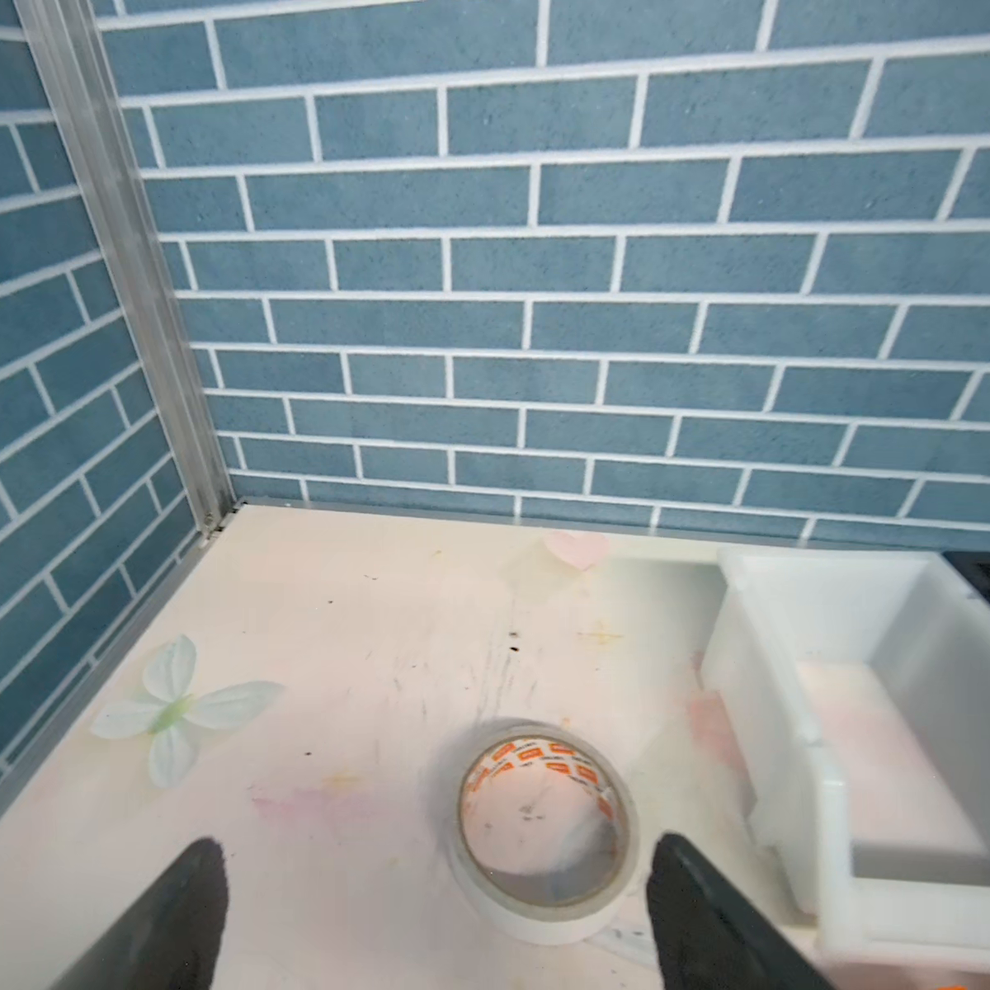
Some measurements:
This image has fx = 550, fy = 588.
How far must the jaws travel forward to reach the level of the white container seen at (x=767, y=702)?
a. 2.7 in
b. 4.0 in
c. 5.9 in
c
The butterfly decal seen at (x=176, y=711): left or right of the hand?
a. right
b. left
b
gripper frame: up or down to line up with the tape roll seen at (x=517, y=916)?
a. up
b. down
b
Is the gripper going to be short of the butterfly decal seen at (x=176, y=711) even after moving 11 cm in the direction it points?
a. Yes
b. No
a
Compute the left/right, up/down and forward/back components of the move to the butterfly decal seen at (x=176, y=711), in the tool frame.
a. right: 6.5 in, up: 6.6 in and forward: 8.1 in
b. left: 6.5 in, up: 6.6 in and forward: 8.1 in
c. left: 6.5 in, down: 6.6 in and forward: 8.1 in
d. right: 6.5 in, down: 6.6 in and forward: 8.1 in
c
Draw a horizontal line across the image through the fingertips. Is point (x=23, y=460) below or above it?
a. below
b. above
b
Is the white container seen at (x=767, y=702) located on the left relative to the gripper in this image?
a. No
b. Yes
a
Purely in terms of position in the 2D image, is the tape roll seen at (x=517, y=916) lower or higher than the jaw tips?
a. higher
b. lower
b
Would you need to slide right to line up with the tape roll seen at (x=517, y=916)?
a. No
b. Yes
b
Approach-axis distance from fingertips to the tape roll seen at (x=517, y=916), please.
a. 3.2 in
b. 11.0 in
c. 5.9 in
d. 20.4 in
a
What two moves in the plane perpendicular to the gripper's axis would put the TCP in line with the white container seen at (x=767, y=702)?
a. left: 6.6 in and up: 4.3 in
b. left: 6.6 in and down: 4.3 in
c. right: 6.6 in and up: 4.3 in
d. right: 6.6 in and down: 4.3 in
d
